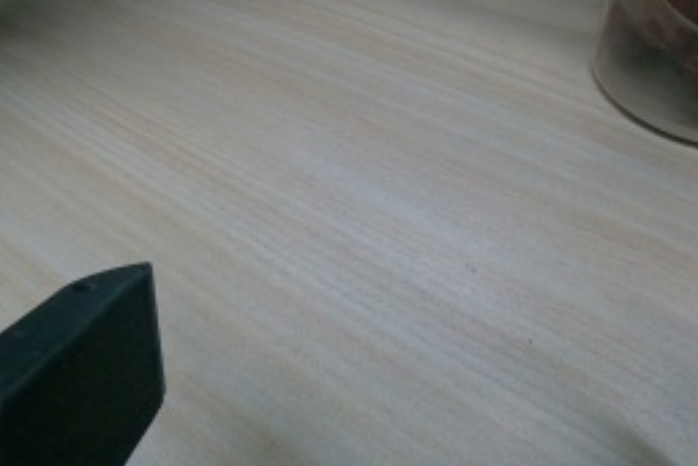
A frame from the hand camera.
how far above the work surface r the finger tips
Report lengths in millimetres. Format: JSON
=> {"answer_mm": 15}
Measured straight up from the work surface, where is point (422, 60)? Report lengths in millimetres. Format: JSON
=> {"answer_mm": 0}
